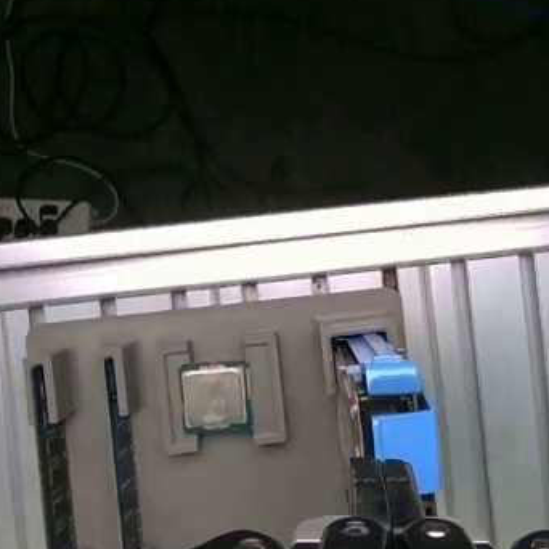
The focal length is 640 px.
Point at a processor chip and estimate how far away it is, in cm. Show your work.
Pixel: (214, 389)
Edge pixels: (213, 365), (217, 429)
Apparent size = sqrt((217 - 213)^2 + (429 - 365)^2) = 64 px
Physical size: about 3.4 cm
Distance from the camera = focal length * physical size / apparent size = 640 * 3.4 / 64 = 34.0 cm
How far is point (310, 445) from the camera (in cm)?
34.9
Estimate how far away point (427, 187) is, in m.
1.201
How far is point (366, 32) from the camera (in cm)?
120.0
